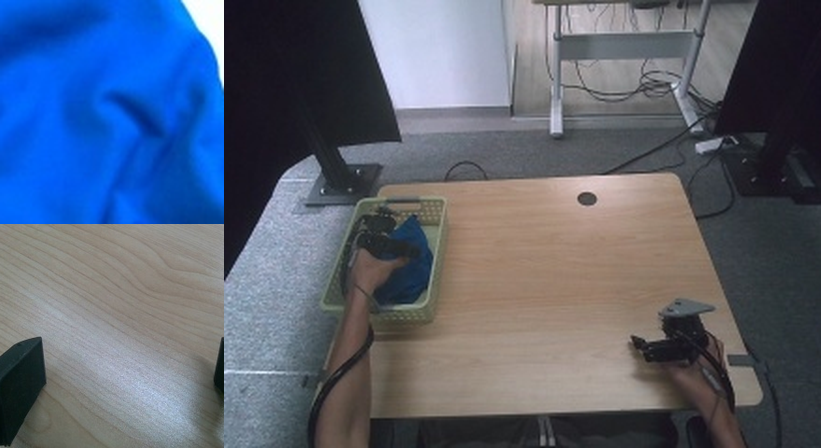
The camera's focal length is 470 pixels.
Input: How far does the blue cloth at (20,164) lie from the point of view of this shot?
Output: approximately 5.0 in
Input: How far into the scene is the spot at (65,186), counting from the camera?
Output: approximately 5.0 in
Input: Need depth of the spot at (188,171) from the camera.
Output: approximately 5.1 in
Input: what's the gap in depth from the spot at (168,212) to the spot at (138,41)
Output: approximately 0.9 in
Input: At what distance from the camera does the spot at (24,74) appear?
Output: approximately 5.7 in
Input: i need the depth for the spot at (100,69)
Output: approximately 5.9 in
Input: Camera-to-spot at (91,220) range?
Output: approximately 4.8 in
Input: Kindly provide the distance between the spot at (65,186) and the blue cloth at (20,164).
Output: approximately 0.5 in
